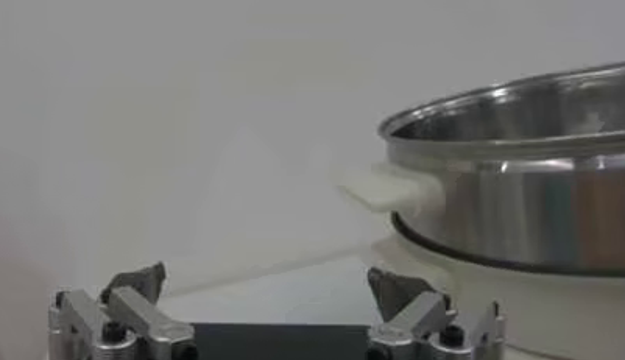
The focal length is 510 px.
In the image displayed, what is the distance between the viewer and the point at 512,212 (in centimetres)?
30.6

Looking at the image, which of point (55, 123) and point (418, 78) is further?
point (418, 78)

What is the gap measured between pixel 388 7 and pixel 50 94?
0.47 meters

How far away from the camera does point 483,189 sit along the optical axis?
312mm

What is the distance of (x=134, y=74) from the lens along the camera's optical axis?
661mm

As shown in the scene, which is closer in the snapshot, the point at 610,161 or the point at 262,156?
the point at 610,161

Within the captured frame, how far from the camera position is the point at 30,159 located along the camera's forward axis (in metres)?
0.66

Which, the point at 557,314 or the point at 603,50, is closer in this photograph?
the point at 557,314

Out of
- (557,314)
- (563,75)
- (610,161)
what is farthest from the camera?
(563,75)

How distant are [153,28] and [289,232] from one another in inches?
13.41

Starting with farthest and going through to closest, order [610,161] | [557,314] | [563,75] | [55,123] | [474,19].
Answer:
[474,19] → [55,123] → [563,75] → [557,314] → [610,161]

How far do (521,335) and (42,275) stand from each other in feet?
2.08

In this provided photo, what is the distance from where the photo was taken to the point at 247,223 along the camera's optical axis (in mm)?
733

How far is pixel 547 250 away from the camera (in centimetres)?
30.1

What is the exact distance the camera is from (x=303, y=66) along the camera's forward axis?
697 mm

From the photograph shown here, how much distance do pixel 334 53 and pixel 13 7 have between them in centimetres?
43.2

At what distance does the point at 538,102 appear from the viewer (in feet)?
1.62

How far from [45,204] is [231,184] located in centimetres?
26.1

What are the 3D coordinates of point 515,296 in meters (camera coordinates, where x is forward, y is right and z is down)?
(0.322, 0.117, 0.068)

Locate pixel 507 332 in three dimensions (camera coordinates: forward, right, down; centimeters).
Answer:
(33.4, 11.7, 9.2)

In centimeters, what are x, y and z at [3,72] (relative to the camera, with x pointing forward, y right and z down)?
(63.0, -41.2, -14.3)

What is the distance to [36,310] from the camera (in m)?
0.71
